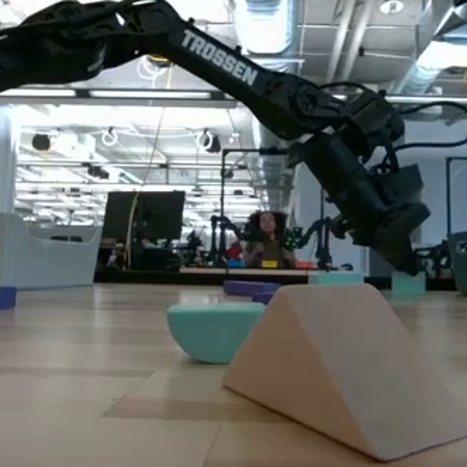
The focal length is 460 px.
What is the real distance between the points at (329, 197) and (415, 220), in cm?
11.7
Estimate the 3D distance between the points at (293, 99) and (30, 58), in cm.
26.6
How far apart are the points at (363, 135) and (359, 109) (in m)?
0.039
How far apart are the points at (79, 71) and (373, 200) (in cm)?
35.5
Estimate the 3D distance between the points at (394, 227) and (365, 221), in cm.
7.0
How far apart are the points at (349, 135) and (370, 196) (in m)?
0.081
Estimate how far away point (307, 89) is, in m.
0.523
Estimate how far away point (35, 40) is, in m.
0.431
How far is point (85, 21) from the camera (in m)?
0.440
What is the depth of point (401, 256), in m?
0.566
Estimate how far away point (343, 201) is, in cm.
55.4
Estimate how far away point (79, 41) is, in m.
0.439
